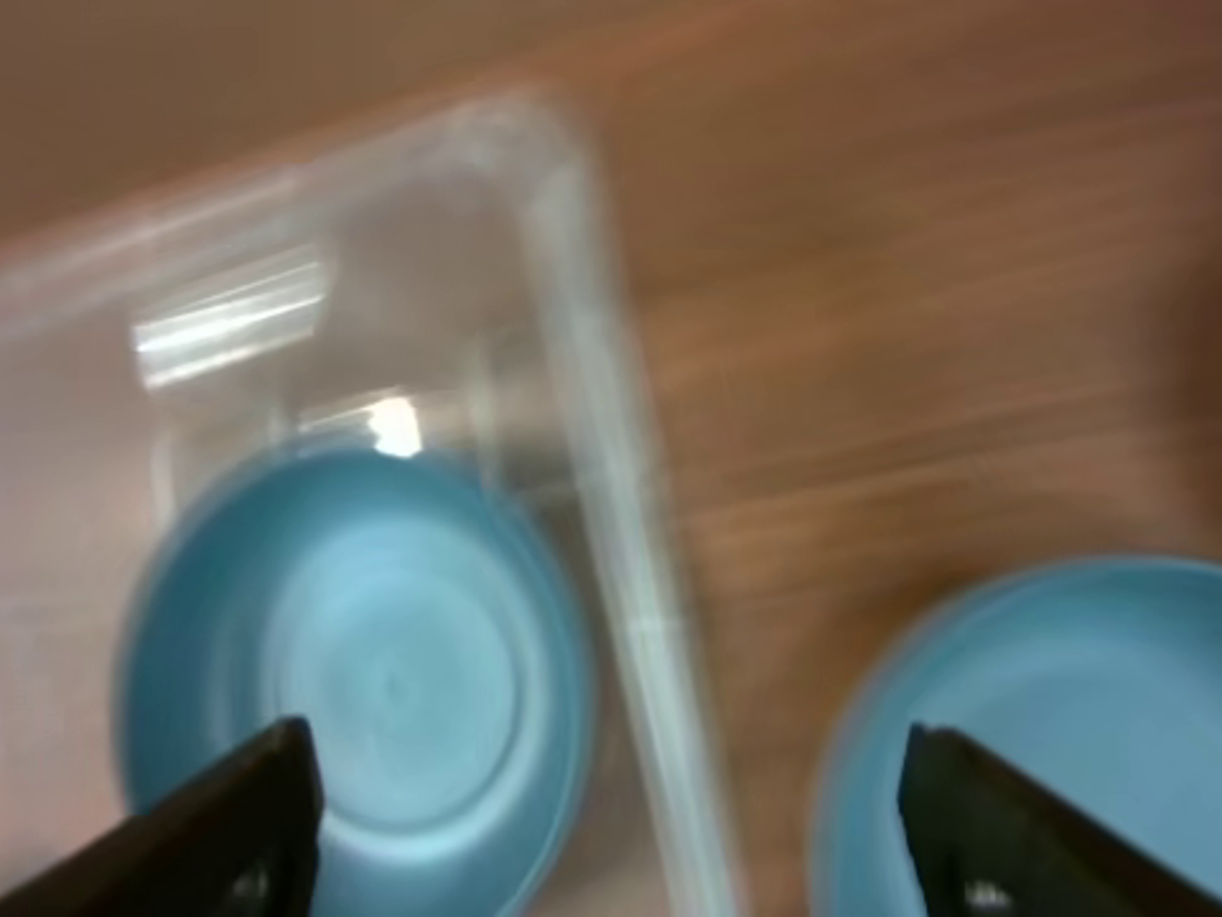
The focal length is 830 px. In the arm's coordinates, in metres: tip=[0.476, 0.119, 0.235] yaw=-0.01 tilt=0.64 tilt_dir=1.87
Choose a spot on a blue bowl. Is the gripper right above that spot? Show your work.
Blue bowl: pixel (352, 602)
Where the gripper would land: (768, 646)
Offset right in the image: about -0.191 m
Offset up in the image: about 0.016 m
Image right, in the arm's axes = (cos(yaw), sin(yaw)) = (cos(-0.01), sin(-0.01)) = (1.000, -0.010)
Image up, in the arm's axes = (-sin(yaw), cos(yaw)) = (0.010, 1.000)
Move = offset right * image right + offset up * image up = -0.191 * (1.000, -0.010) + 0.016 * (0.010, 1.000) = (-0.191, 0.018) m
Target = tip + move = (0.476, 0.119) + (-0.191, 0.018) = (0.285, 0.137) m
Length of the move = sqrt((-0.191)^2 + 0.018^2) = 0.192 m
Lined up (within 0.02 m)? 0.192 >= 0.02, so no
